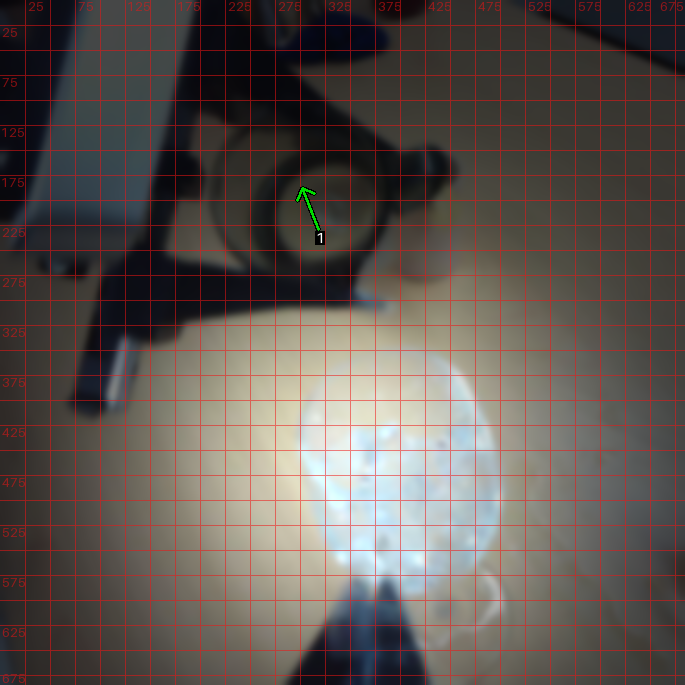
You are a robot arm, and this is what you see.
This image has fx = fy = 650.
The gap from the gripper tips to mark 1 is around 6 in.
